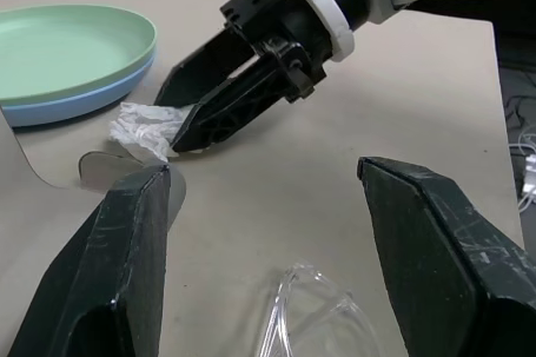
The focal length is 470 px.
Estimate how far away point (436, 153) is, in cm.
28.4
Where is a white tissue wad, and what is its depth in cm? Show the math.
Location: (144, 130)
Opposite edges: (109, 129), (175, 133)
Size in the image = sqrt((175 - 109)^2 + (133 - 129)^2) = 66 px
Physical size: about 3.7 cm
Depth = focal length * physical size / size in the image = 470 * 3.7 / 66 = 26.3 cm
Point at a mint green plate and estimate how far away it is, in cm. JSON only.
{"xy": [28, 55], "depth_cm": 38.4}
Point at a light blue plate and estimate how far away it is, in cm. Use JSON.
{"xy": [32, 114], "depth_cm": 28.4}
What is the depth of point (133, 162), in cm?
25.2
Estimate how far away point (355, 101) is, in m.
0.34
